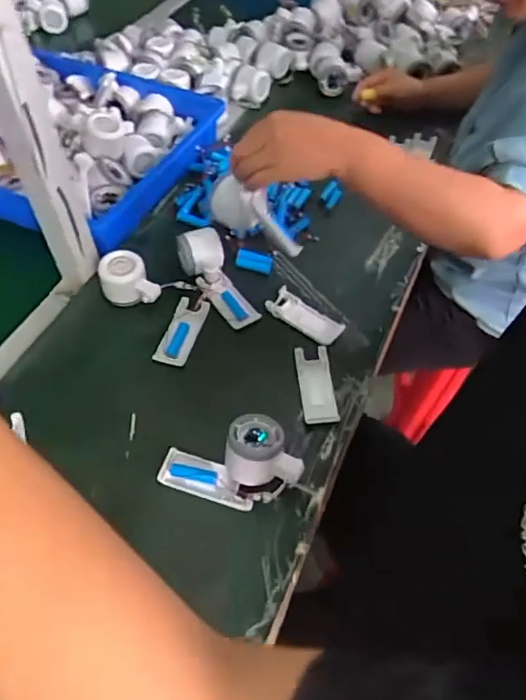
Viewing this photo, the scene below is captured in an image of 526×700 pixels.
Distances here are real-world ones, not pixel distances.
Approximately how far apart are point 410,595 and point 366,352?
309 millimetres

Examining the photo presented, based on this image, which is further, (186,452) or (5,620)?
(186,452)

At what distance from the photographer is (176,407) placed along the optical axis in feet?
2.014

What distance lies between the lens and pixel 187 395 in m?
0.623

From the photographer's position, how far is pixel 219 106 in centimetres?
87.6

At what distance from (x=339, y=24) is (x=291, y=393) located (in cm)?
86.7

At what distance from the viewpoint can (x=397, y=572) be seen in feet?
2.174

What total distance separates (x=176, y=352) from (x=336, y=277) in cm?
29.2

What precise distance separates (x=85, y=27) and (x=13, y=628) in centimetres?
155.7

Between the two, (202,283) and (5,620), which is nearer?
(5,620)

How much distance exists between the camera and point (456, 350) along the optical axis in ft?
3.261

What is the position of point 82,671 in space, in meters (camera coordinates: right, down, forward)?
(-0.061, 0.108, 0.173)

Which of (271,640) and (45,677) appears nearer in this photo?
(45,677)

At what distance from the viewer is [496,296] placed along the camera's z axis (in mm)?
888

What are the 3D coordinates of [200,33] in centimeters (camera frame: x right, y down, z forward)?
(-13.2, -66.2, 107.4)

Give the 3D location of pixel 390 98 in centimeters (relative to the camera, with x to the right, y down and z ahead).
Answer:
(24.5, -48.3, 98.8)

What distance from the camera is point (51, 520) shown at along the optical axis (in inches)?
8.35

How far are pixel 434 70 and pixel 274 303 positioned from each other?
0.707 meters

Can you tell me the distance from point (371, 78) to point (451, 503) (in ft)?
2.521

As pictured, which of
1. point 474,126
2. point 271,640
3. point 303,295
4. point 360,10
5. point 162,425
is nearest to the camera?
point 271,640

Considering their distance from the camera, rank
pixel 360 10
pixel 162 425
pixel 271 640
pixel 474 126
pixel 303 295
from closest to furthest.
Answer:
pixel 271 640
pixel 162 425
pixel 303 295
pixel 474 126
pixel 360 10

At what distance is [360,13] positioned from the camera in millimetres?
1099

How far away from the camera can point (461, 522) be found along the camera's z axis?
69.2cm
